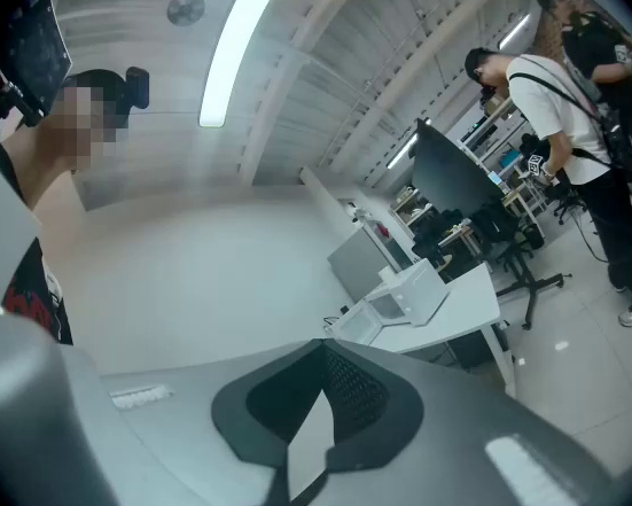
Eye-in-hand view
Tell me if the point at [406, 193] is beyond 6.9 m from the camera. Answer yes or no.
No.
How far into the scene is the point at [350, 163], counting from the camera in m? Leave out the unit.
3.13
How far does the camera sit from the point at [291, 324] in m? Leave out the unit.
1.33
What's the distance to the point at [307, 331] from the camera position in m? Leave out the unit.
1.36
So how far away from us is the point at [296, 313] in this picture in m? Leave out the unit.
1.41
Give me the range from the camera to the point at [225, 157]. Give it in m. Leave out the unit.
1.71
Can you estimate how far the point at [296, 313] is from the point at [406, 193] in m? Leave out the unit.
3.34
the depth at the point at [384, 270] in m? Leave out the unit.
1.04
